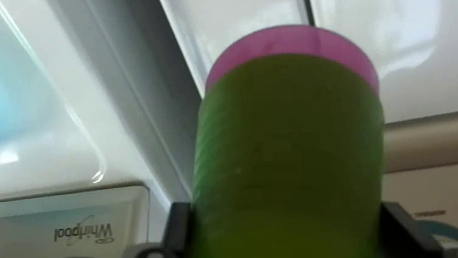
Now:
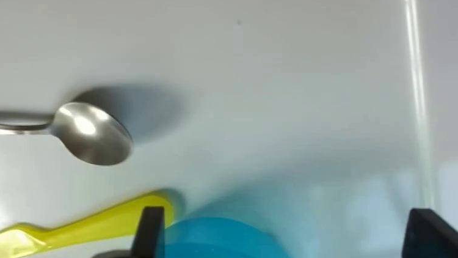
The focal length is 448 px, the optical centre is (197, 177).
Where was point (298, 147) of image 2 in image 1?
out of view
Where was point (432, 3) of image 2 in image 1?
out of view
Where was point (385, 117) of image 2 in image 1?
out of view
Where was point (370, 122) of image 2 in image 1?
out of view
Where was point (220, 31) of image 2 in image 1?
out of view
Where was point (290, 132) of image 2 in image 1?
out of view
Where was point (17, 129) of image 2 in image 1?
out of view
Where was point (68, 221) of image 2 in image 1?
out of view
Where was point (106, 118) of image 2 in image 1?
out of view
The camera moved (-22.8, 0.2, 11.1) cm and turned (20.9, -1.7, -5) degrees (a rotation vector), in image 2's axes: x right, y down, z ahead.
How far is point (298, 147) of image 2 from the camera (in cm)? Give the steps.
Same point in image 1: out of view, so can't triangulate
Depth by eye ≈ 22.8 cm
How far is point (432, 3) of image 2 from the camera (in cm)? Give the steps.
Same point in image 1: out of view, so can't triangulate
Depth by eye ≈ 18.7 cm
